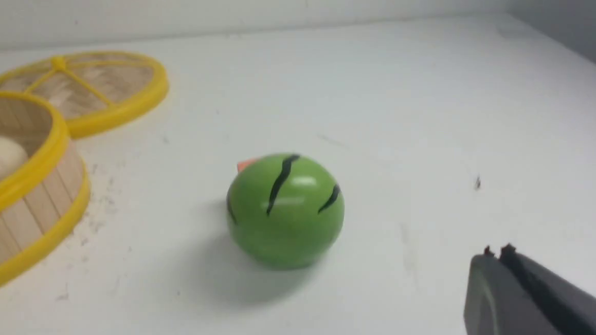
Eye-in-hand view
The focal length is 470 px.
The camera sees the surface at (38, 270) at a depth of 321 millimeters.
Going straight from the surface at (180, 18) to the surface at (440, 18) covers 397 millimeters.
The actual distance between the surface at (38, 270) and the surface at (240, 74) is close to 340 millimeters.
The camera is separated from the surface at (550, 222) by 323 millimeters.
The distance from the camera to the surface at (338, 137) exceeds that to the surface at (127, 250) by 112 millimeters.
